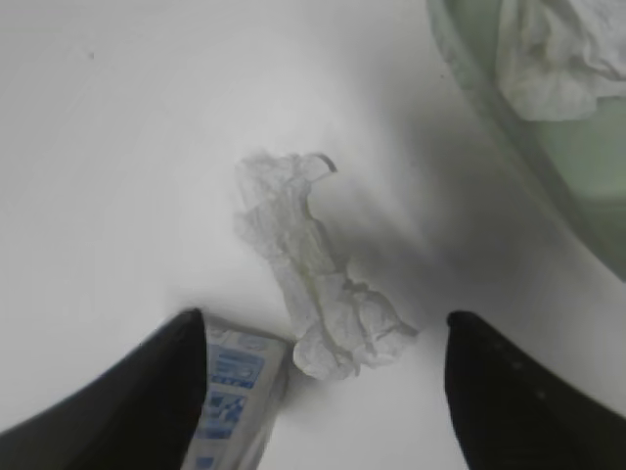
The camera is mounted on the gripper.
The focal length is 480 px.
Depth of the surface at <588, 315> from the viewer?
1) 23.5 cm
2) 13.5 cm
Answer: 1
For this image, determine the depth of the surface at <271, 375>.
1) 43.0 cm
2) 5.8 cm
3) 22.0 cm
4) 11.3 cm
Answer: 3
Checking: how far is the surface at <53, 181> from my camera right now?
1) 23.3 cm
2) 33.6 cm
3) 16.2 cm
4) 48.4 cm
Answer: 1
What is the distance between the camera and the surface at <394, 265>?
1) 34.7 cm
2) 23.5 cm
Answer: 2
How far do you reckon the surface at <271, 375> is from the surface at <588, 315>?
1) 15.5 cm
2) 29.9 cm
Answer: 1
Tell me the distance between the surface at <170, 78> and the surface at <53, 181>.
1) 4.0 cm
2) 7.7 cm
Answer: 2
